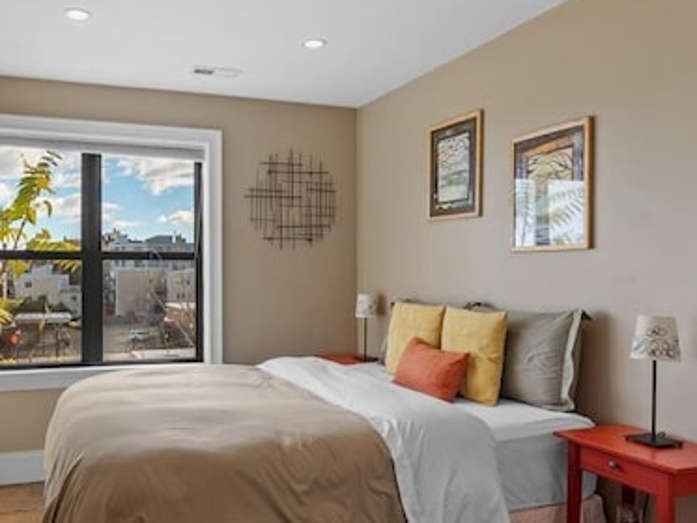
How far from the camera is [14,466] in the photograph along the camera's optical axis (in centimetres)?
395

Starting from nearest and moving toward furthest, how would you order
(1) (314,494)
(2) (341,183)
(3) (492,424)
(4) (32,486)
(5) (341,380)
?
(1) (314,494) < (3) (492,424) < (5) (341,380) < (4) (32,486) < (2) (341,183)

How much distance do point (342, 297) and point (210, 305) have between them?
103 centimetres

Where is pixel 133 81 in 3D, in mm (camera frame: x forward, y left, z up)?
(4156, 1408, 1180)

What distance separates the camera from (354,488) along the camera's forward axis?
2.24 metres

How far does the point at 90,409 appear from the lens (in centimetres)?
257

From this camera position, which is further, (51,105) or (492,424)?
(51,105)

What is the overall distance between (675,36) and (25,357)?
400 cm

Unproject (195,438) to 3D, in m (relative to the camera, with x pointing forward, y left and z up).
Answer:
(2.21, 0.53, -0.61)

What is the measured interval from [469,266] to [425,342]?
1.93 ft

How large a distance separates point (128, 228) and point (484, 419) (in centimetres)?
288

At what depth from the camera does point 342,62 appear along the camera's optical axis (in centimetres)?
393

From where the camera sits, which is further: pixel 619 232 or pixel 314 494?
pixel 619 232

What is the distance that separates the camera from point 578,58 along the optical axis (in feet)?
10.2

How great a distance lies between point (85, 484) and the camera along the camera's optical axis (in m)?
1.92

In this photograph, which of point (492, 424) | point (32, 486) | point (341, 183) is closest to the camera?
point (492, 424)

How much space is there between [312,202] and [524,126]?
6.11ft

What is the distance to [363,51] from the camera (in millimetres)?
3751

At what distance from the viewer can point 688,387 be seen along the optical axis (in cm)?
261

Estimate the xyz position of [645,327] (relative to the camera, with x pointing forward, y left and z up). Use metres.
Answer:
(2.48, -1.05, -0.24)

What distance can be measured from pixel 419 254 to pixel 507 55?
4.32 ft

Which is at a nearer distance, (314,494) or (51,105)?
(314,494)

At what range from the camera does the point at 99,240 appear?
4369 millimetres
